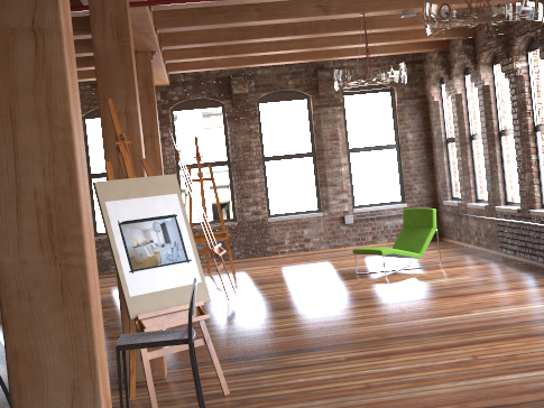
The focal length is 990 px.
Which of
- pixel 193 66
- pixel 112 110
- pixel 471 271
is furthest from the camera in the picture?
pixel 193 66

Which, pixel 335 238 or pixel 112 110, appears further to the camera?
pixel 335 238

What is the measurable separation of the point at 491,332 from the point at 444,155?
29.0 ft

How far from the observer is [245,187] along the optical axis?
55.8 feet

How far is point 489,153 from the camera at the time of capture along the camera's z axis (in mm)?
13879

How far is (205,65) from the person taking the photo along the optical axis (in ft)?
49.2

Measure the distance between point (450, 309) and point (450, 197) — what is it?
742 cm

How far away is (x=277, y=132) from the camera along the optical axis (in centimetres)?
1721

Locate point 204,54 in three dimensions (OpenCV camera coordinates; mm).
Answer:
(-909, -2035, 13537)

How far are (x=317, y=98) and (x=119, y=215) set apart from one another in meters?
10.6

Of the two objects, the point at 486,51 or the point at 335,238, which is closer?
the point at 486,51

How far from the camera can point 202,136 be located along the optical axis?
17.1m

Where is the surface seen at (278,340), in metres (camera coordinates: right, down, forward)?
(0.06, 1.22, 8.93)

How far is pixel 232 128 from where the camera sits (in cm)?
1699

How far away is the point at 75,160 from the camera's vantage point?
10.9 ft

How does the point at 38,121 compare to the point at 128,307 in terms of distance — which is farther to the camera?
the point at 128,307

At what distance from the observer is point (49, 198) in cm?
331

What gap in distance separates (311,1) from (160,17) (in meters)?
1.61

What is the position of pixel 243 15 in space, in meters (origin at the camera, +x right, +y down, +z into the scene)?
(-0.30, -2.03, 10.64)

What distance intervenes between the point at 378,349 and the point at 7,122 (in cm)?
521

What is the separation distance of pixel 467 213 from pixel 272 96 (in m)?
4.06

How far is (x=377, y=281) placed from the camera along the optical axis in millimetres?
12299

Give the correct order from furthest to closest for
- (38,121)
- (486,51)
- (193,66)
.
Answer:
1. (193,66)
2. (486,51)
3. (38,121)
